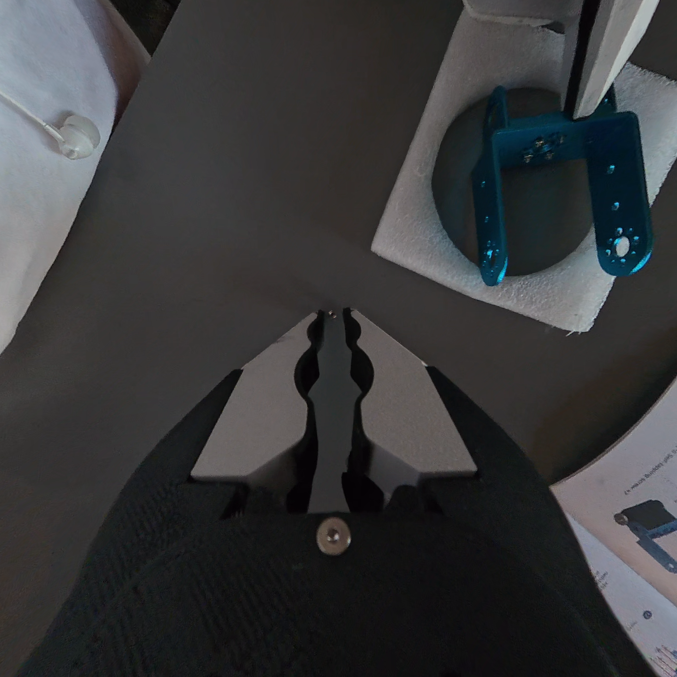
1. depth of the foam seen at (414, 227)
Report lengths in cm.
13.9 cm from the camera.
2. If you stretched a string from the tiny metal screw seen at (332, 312) straight to the foam seen at (414, 227), how long would it be, in cm?
Straight line: 5.9 cm.
3. Estimate the distance between the camera and the tiny metal screw seen at (332, 312). Report lengths in cm.
15.5 cm from the camera.
4. Camera distance of the white earbud seen at (77, 137), in cm?
Roughly 13.7 cm.
5. From this vantage point, how far off is the spot at (228, 441), in cm?
Its depth is about 7.1 cm.
6. distance camera the spot at (585, 501)
Report lengths in cm.
Depth: 15.7 cm.
7. Next: the spot at (642, 408) or the spot at (17, 63), which is closer to the camera?
It looks like the spot at (17, 63) is nearer.
